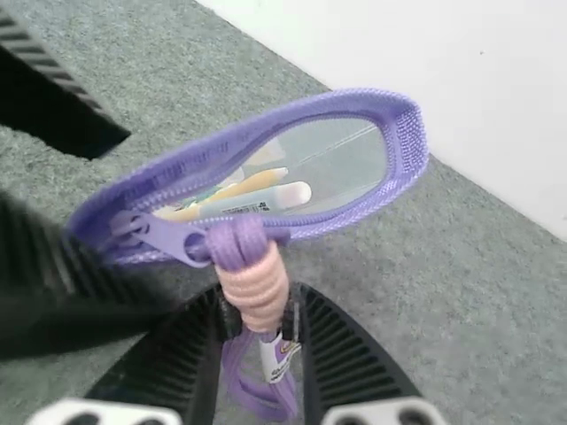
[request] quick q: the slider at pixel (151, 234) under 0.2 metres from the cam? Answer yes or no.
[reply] Yes
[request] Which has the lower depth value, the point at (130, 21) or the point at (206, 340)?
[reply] The point at (206, 340)
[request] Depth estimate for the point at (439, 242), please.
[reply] 0.43 metres
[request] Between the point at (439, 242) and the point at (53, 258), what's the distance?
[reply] 0.41 metres
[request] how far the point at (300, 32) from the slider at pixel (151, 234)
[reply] 0.44 metres
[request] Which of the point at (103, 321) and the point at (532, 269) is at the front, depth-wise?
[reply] The point at (103, 321)
